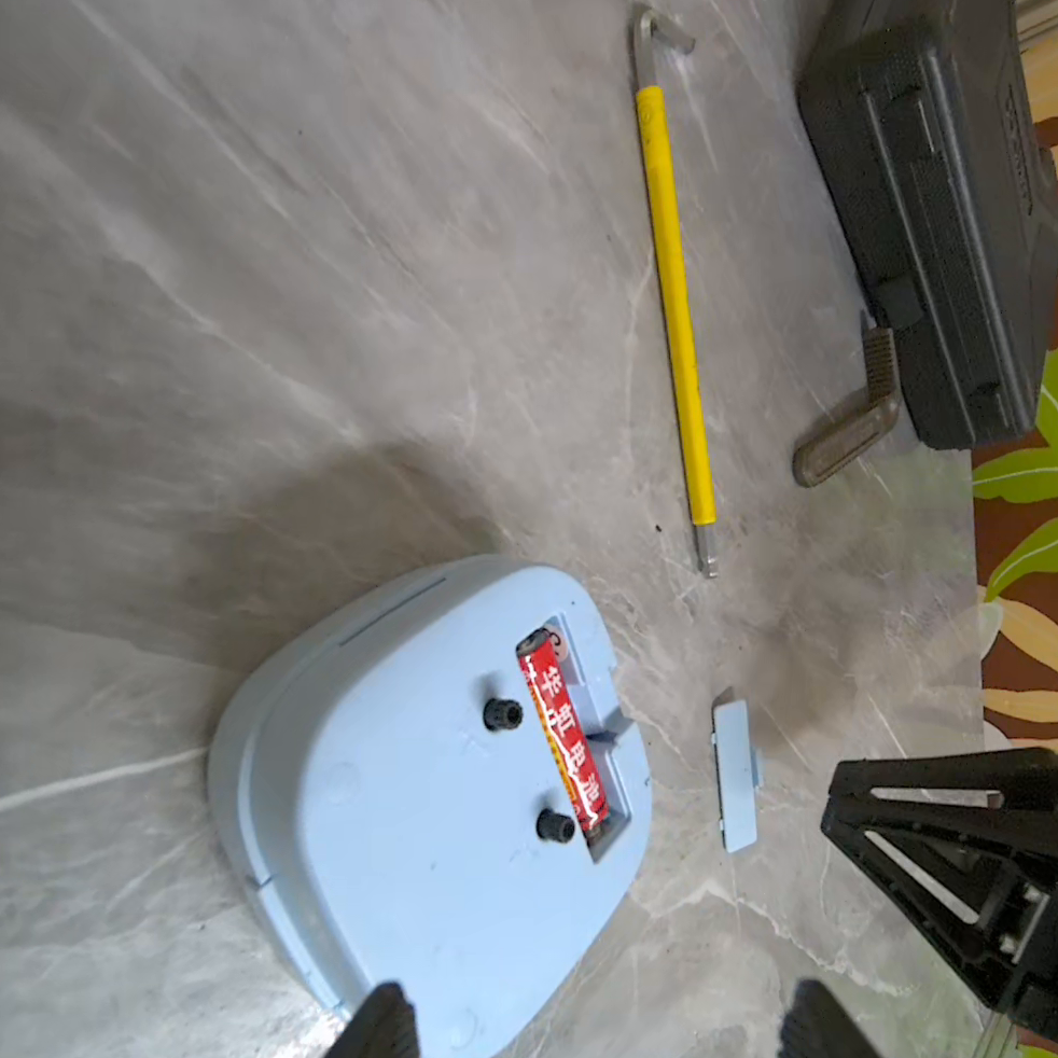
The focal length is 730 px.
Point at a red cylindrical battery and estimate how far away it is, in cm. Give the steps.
Position in the image: (564, 741)
Opposite edges: (531, 635), (598, 830)
Size in pixels = √((598 - 531)² + (830 - 635)²) = 206 px
Physical size ≈ 5.1 cm
Depth = focal length × physical size / size in pixels = 730 × 5.1 / 206 = 18.1 cm
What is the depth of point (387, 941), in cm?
13.5
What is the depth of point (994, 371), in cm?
40.6
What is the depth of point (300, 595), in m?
0.163
